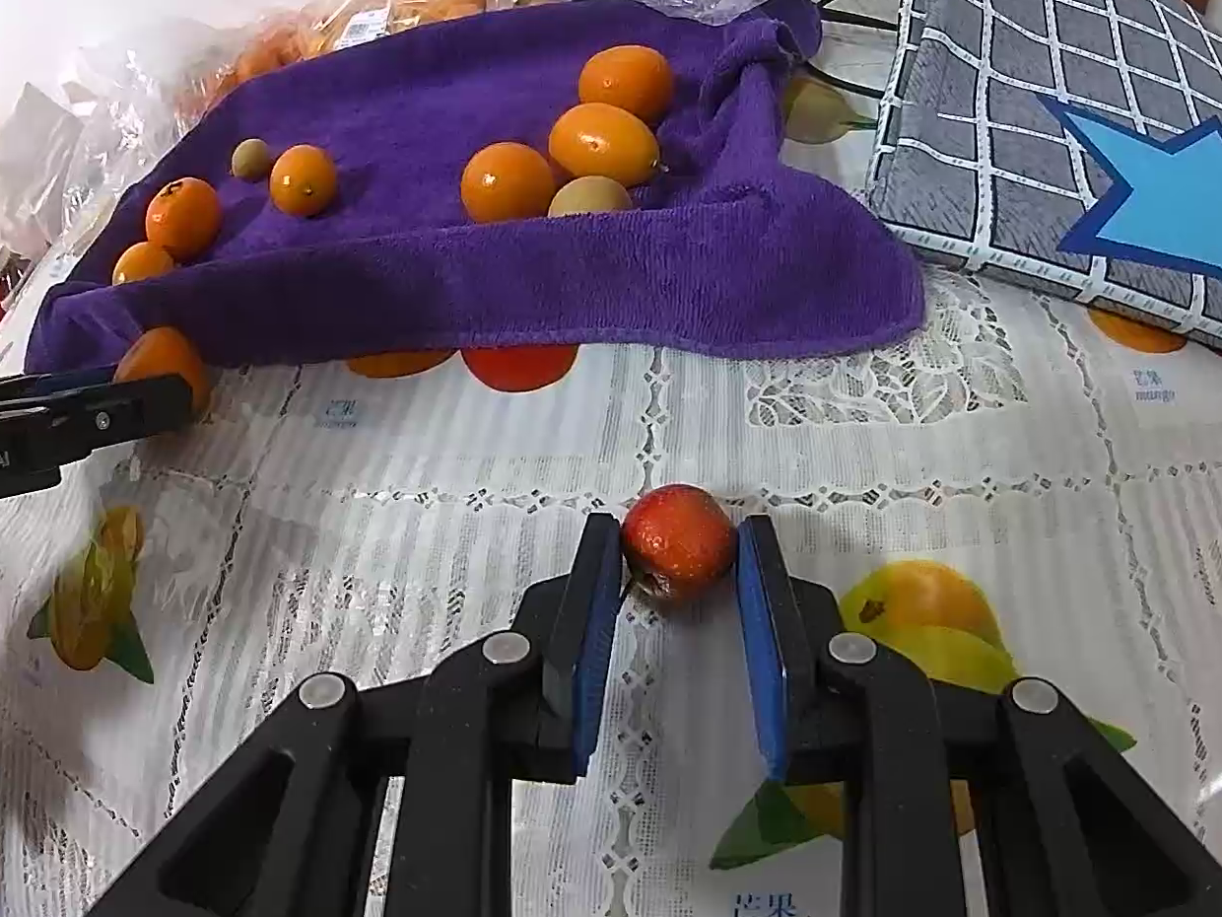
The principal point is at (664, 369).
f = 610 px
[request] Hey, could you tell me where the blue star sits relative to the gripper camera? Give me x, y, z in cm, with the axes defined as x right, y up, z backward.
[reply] (19.2, 6.6, -16.3)
